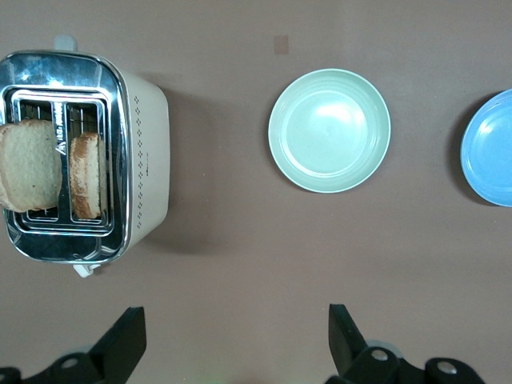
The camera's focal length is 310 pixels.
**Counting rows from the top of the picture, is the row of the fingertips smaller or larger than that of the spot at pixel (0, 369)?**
Smaller

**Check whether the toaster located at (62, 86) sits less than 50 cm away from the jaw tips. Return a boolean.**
True

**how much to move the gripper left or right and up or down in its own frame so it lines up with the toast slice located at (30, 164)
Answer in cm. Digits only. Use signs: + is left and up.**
[24.6, 8.1]

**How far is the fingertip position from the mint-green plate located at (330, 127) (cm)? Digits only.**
41.5

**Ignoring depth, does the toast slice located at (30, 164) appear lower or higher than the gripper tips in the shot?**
Higher

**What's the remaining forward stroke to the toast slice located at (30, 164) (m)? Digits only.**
0.188

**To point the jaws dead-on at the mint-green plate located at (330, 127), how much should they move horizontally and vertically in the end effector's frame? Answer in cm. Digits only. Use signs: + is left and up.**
[-12.9, 14.4]

